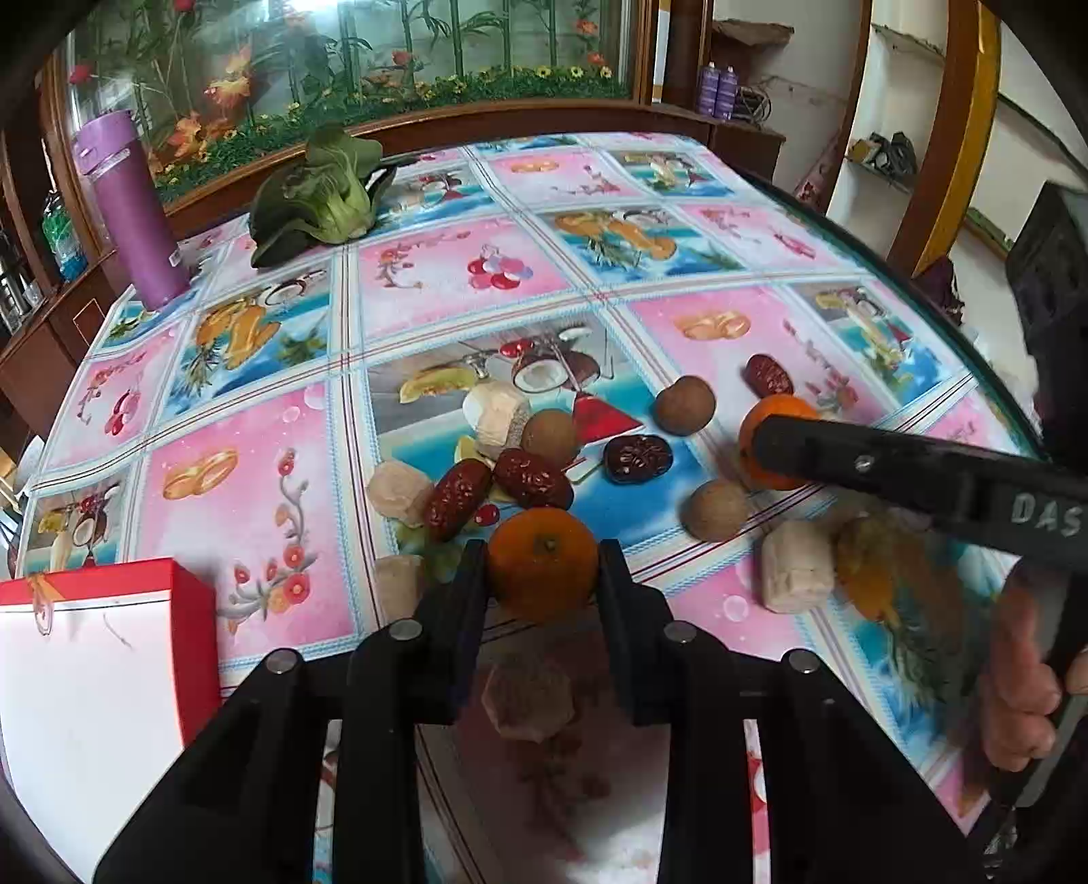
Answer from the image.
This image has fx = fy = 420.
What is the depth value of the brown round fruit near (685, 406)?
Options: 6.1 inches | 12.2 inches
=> 6.1 inches
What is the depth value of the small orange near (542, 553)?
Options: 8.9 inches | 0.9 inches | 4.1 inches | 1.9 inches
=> 4.1 inches
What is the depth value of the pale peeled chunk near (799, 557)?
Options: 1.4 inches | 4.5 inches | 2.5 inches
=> 4.5 inches
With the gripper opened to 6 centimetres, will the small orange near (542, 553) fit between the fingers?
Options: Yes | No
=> Yes
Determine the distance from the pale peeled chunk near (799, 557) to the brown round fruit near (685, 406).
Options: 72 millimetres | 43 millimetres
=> 72 millimetres
